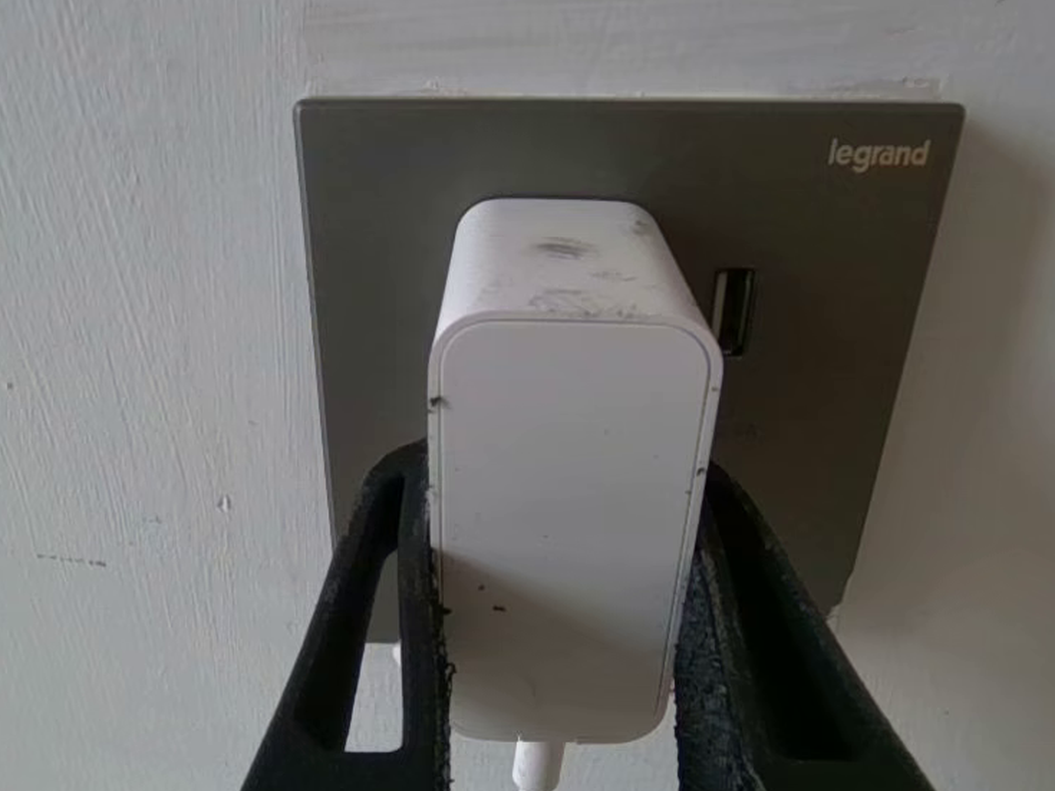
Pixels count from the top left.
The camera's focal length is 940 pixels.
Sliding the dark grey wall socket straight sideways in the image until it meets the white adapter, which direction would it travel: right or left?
left
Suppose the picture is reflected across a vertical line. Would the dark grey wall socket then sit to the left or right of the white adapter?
left
